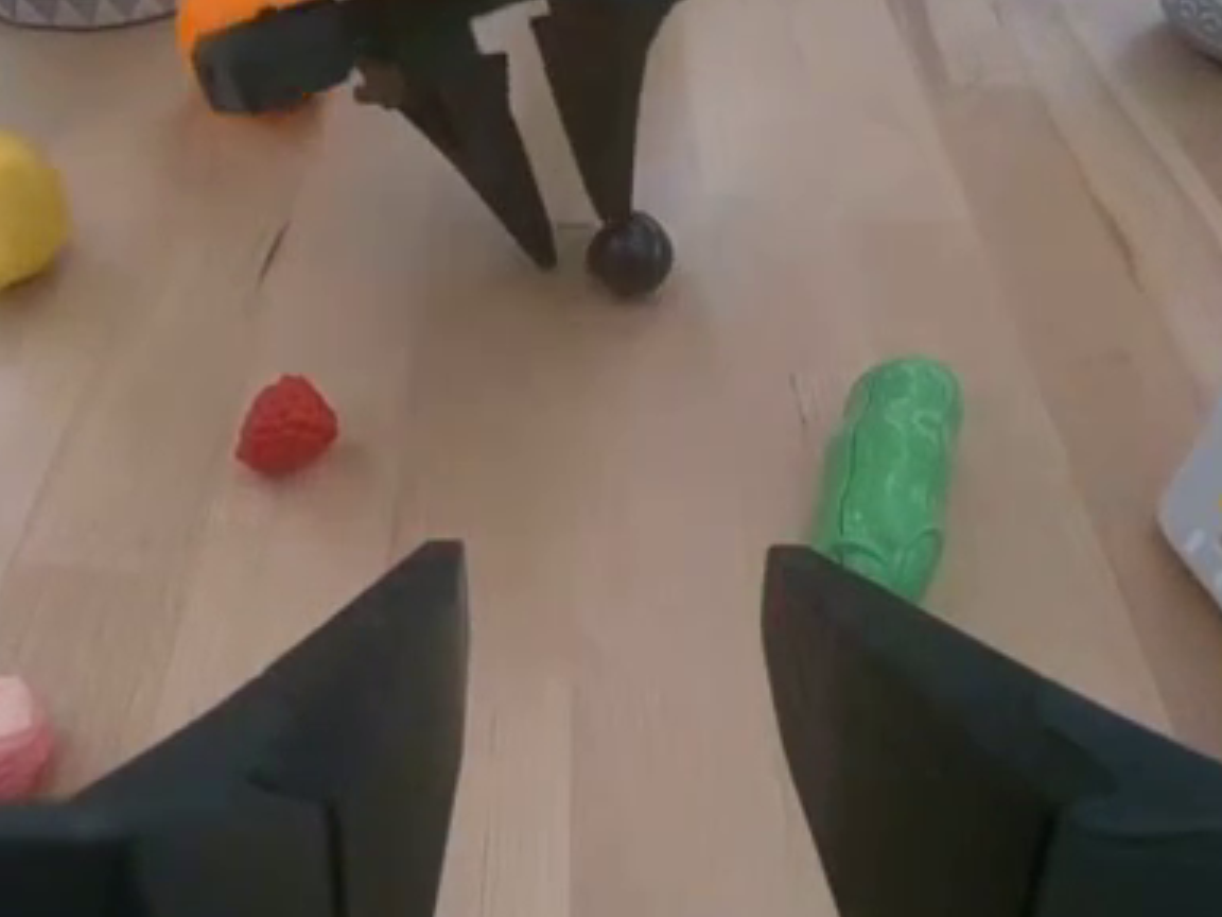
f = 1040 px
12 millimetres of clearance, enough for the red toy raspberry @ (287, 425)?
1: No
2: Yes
1
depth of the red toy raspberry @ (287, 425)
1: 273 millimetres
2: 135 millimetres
1
